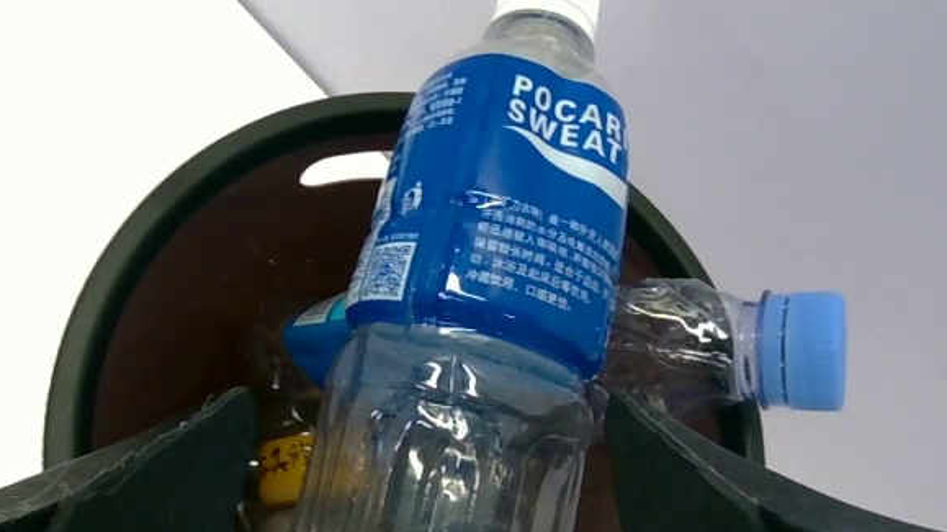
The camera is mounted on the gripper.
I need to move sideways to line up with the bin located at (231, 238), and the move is 6 centimetres left.
